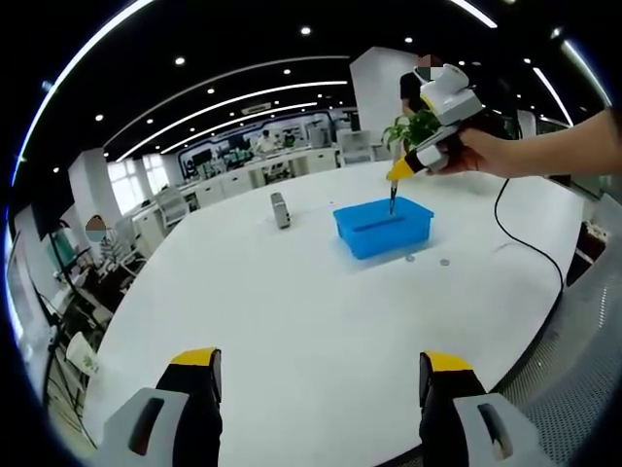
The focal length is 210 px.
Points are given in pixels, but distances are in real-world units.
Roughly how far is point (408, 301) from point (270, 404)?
0.675ft

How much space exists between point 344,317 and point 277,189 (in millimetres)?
804

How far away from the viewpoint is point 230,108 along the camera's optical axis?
153.51 inches

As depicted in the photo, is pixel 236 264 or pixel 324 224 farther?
pixel 324 224

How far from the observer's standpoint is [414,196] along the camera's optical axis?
0.559 m

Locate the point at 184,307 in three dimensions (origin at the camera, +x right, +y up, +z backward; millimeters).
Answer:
(-254, -100, -305)

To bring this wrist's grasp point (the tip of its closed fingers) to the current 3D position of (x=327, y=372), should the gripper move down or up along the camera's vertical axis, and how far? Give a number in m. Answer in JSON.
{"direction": "down", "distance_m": 0.064}

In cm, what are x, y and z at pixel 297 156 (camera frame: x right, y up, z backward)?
(-34.9, 136.8, -264.9)

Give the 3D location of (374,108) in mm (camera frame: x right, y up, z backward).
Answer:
(862, 2403, -2710)

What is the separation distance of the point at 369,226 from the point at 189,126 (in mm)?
6193

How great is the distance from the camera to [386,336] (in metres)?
0.211

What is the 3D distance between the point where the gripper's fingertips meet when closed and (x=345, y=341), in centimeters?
11.1

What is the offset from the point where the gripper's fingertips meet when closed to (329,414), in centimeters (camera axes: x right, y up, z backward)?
(0.3, -9.0, -3.1)

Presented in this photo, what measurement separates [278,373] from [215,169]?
573.7cm

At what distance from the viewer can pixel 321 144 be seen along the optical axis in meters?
3.029

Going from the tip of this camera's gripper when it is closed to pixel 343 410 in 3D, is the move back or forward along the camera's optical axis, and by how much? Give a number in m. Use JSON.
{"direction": "forward", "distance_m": 0.033}

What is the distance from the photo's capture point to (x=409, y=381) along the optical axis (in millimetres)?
158

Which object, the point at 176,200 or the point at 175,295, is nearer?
the point at 175,295

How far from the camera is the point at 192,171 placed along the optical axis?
462.9 centimetres

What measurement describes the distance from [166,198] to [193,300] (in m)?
2.755

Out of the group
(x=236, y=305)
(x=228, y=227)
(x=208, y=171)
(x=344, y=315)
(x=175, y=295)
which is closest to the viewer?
(x=344, y=315)

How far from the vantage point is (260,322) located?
25.9 centimetres

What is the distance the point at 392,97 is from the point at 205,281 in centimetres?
328.2

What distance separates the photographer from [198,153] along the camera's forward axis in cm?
425.5

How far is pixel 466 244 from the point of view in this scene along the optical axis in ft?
1.049

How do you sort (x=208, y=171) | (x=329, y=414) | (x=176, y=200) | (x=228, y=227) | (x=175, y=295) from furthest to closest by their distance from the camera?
(x=208, y=171)
(x=176, y=200)
(x=228, y=227)
(x=175, y=295)
(x=329, y=414)

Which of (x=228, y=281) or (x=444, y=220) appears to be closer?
(x=228, y=281)
